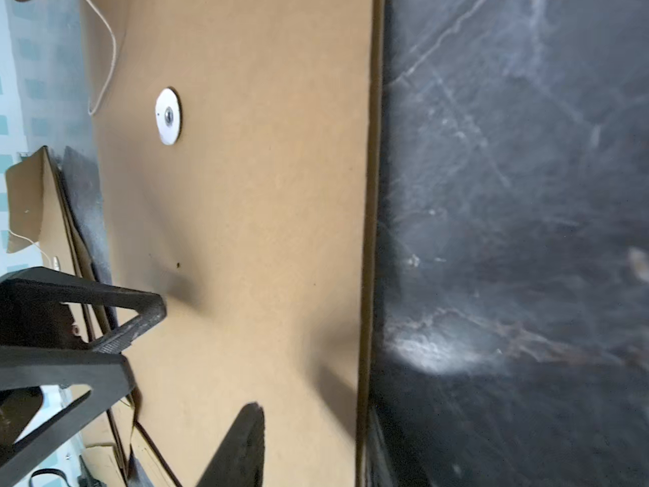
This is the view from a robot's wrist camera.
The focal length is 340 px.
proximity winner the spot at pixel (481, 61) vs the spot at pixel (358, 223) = spot at pixel (481, 61)
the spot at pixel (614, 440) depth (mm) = 63
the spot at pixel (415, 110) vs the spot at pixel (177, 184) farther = spot at pixel (177, 184)
